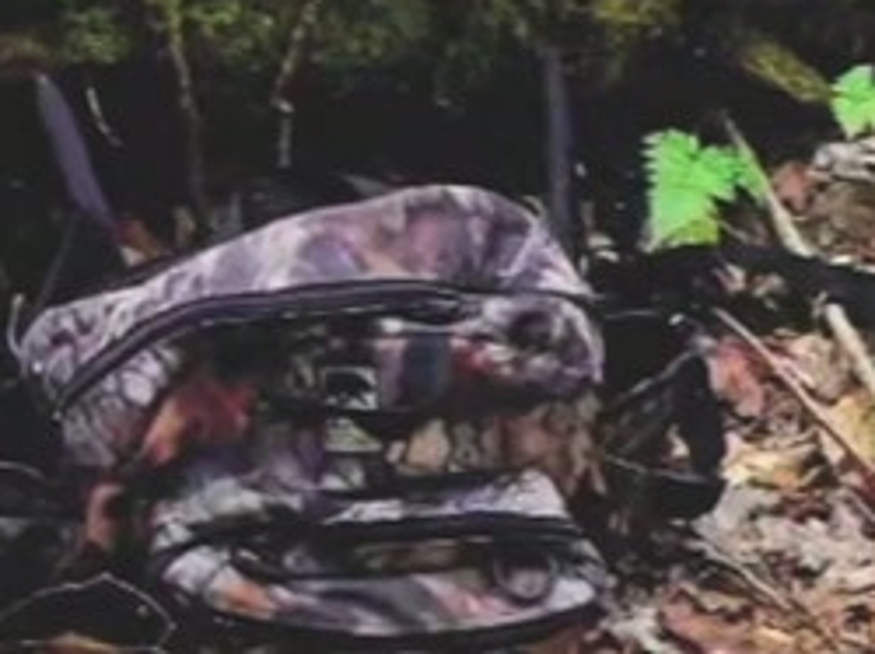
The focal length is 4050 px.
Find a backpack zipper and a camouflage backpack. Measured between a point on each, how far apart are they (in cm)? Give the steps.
Backpack zipper: at (260, 309), depth ≈ 232.8 cm
Camouflage backpack: at (337, 449), depth ≈ 234.3 cm
Gap across the image ≈ 9.2 cm
Depth gap = 234.3 − 232.8 = 1.5 cm
Straight-line distance = √(gap across the image² + depth gap²) = √(9.2² + 1.5²) = 9.3 cm
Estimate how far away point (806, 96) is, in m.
2.332
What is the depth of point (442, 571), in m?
2.348
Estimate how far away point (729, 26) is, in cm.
231.8
